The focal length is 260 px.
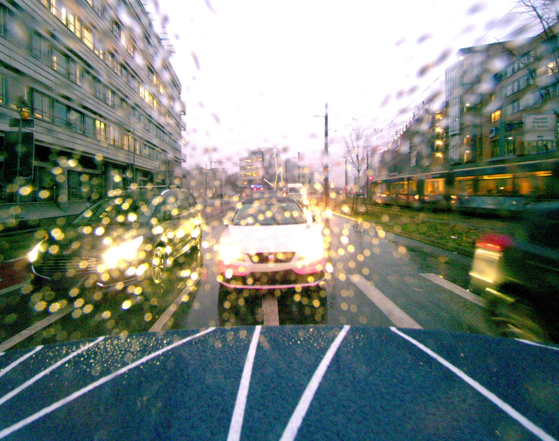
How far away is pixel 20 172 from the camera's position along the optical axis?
9.81 metres

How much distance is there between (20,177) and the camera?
9.82 meters

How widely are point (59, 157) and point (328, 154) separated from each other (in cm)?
2055

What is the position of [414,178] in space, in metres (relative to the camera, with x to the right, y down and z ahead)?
(11.37, -3.62, 22.96)

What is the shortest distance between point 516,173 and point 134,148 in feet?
93.9

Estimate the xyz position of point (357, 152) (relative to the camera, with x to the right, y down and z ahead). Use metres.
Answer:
(4.65, -4.18, 15.96)

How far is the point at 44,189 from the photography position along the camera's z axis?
600 inches

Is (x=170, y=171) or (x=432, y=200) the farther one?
(x=170, y=171)

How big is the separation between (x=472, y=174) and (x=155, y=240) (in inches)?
746

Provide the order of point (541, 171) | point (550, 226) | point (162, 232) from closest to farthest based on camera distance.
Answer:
point (550, 226) < point (162, 232) < point (541, 171)

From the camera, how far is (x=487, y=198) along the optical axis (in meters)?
15.9

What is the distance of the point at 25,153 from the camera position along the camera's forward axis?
9791 mm

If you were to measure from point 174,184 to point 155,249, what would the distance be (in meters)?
50.8

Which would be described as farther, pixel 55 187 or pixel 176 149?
pixel 176 149

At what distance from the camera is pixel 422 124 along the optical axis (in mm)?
71021

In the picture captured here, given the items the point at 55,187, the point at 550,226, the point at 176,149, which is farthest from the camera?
the point at 176,149

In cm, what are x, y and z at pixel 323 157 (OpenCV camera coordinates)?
(457, -670, 2768)

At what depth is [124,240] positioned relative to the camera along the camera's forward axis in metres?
4.00

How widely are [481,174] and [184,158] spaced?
4781 cm

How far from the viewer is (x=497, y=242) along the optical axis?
108 inches

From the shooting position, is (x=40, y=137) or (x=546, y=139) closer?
(x=40, y=137)

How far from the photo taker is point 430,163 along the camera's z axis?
7128 centimetres

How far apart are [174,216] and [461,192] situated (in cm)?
1864
